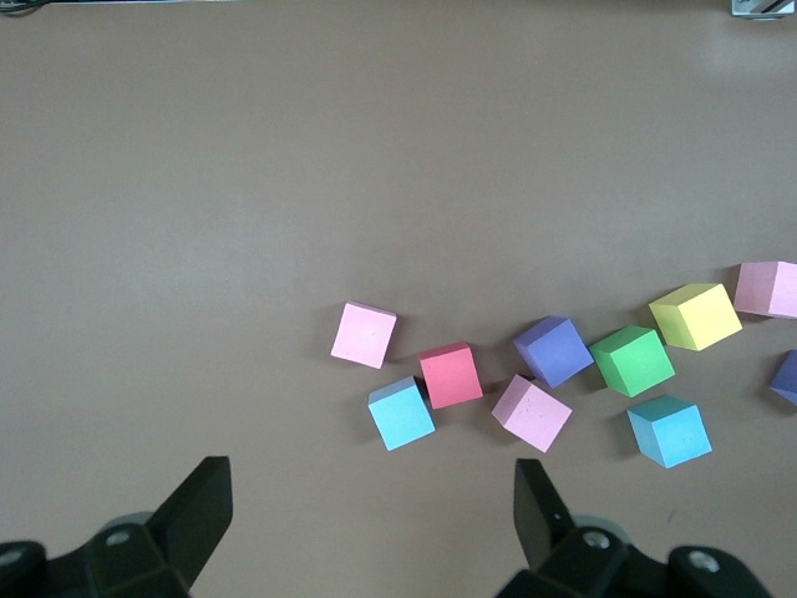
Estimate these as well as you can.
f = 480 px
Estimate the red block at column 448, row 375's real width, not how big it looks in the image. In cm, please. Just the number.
6.0
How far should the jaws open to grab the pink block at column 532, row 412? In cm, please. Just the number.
7.8
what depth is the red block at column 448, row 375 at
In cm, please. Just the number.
55.8
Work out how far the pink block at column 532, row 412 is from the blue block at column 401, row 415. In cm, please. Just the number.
15.2
